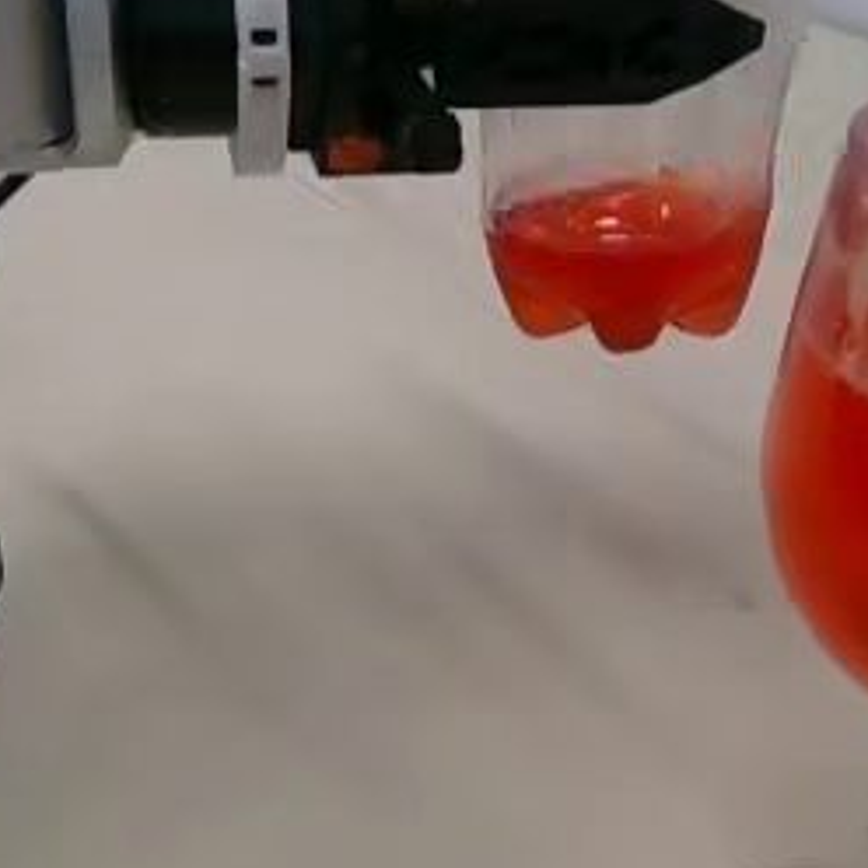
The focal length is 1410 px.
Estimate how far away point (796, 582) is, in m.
0.23
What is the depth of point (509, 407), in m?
0.43
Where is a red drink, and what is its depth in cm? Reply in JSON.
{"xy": [635, 257], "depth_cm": 33.2}
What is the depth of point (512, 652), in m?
0.34
